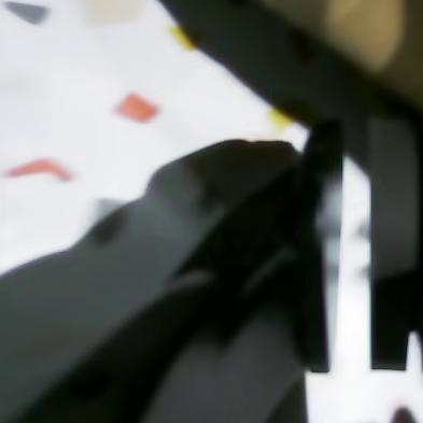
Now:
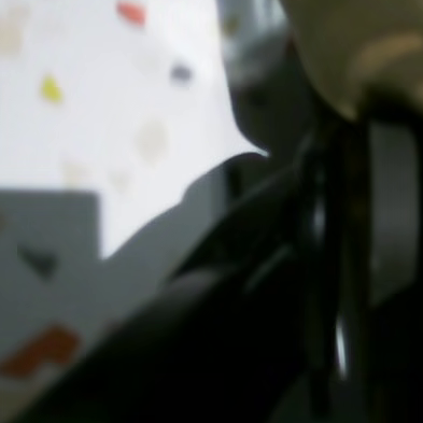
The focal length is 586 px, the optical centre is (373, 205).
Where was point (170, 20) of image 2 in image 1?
out of view
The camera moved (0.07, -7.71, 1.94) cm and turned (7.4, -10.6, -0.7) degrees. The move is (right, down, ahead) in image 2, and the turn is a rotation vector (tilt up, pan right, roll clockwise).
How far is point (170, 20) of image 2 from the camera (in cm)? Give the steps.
In image 1: out of view, so can't triangulate
Estimated depth ≈ 15.0 cm
